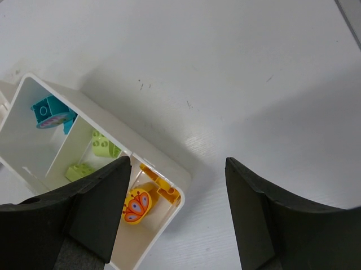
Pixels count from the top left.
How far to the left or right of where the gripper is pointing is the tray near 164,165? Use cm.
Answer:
2.3 centimetres to the left
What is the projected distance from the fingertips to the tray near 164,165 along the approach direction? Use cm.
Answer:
Approx. 7.6 centimetres
